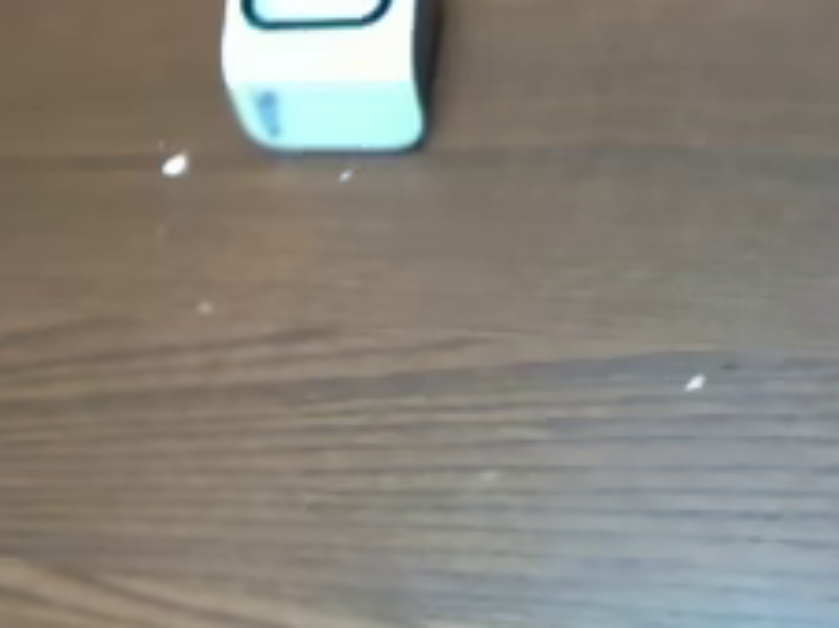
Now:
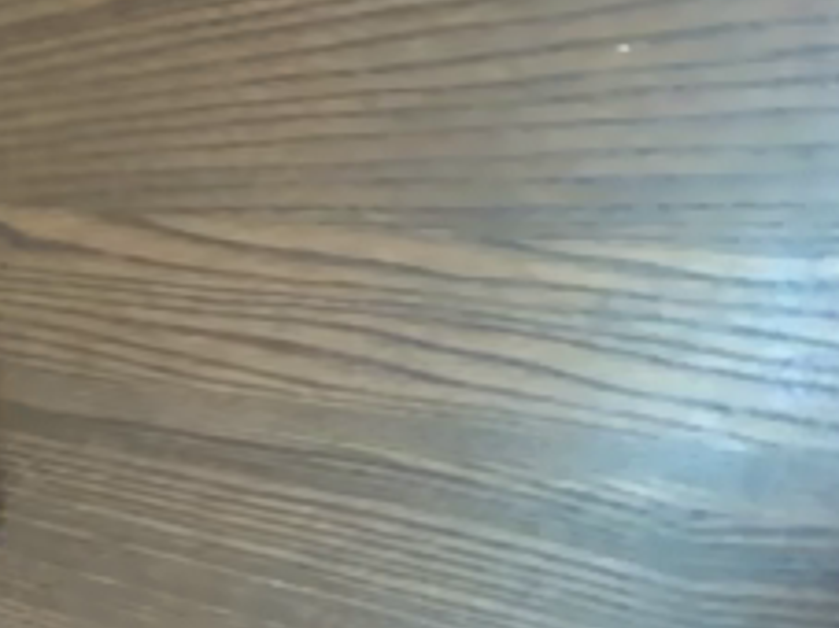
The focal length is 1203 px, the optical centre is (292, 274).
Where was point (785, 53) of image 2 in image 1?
[607, 491]
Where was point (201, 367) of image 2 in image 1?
out of view
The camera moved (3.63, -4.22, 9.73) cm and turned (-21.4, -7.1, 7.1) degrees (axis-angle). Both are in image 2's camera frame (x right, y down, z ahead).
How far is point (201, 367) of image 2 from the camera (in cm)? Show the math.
In image 1: out of view, so can't triangulate
Depth ≈ 41.1 cm
